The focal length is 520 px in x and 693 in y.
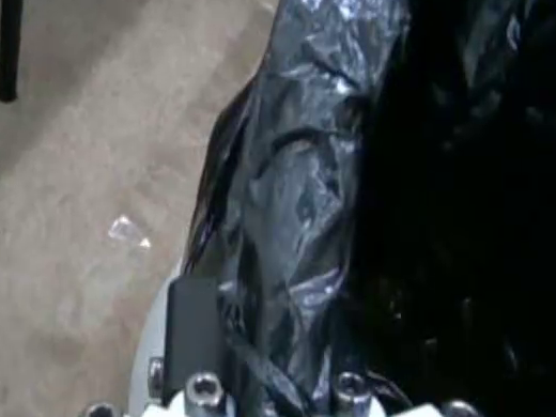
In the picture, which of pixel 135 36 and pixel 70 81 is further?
pixel 135 36

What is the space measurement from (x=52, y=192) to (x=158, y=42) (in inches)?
12.12

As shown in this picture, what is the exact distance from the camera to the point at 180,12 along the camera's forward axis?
0.90m

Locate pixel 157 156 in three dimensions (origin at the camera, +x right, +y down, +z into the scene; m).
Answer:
(-0.165, -0.053, 0.707)

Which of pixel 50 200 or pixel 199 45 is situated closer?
pixel 50 200

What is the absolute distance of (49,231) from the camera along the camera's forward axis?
1.870ft

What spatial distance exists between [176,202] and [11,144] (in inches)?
8.34

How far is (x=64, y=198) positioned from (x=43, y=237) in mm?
54

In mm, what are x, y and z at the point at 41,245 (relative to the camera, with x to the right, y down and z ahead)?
(-264, 29, 555)

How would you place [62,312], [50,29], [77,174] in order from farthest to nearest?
[50,29]
[77,174]
[62,312]

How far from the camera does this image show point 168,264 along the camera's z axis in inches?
24.62

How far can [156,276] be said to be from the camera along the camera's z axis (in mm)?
609

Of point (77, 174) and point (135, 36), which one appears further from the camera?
point (135, 36)

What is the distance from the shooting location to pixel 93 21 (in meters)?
0.79

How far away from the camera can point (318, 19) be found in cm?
12.7

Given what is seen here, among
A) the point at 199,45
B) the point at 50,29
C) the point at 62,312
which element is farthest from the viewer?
the point at 199,45

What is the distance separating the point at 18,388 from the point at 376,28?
46.1cm

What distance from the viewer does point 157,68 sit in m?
0.80

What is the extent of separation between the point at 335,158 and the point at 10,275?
0.50m

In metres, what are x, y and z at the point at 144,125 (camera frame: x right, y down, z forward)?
(-0.187, -0.087, 0.725)

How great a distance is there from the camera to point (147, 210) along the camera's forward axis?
653 millimetres

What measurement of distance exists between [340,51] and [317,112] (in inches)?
0.55

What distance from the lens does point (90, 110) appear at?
2.266 ft
